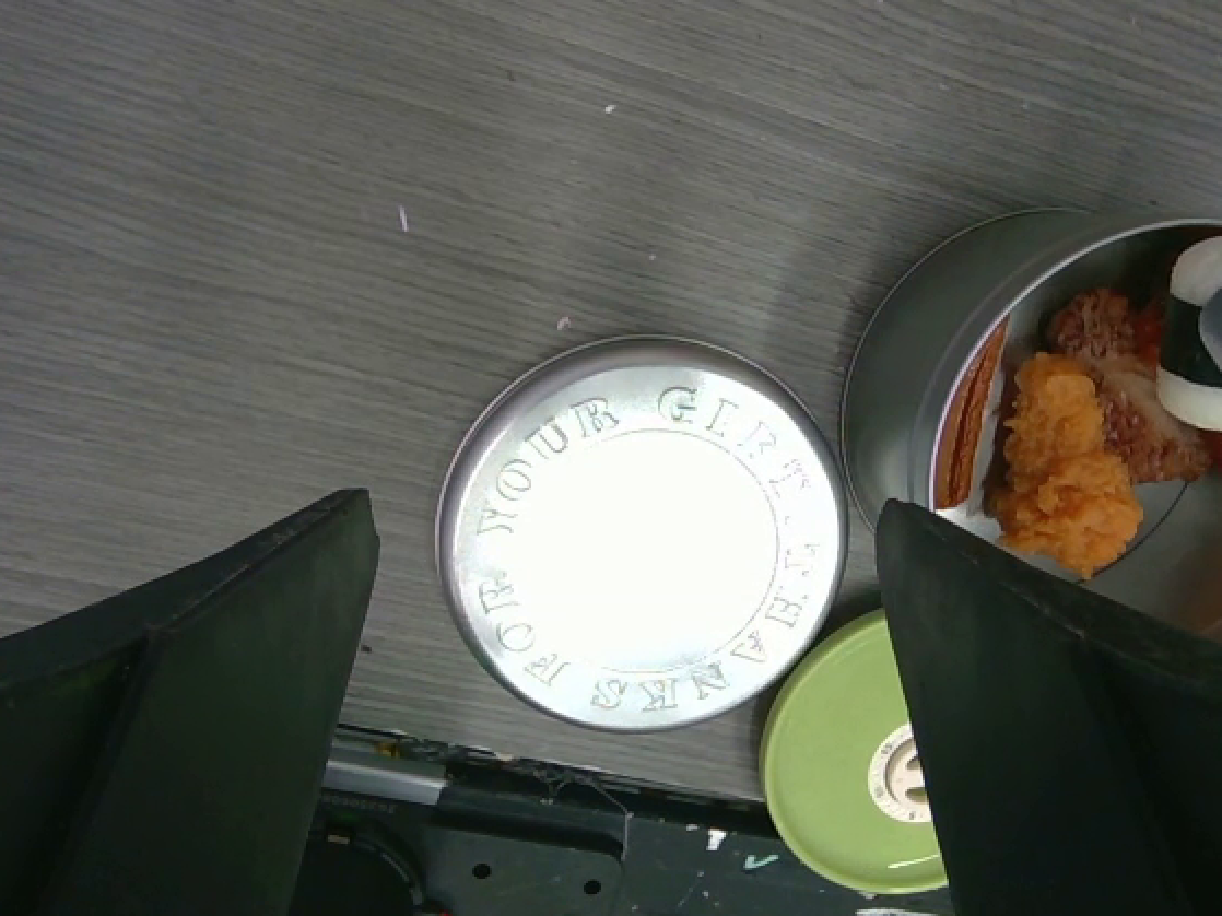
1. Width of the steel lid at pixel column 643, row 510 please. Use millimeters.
Roughly 130 mm
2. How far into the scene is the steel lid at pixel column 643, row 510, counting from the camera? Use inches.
Roughly 10.5 in
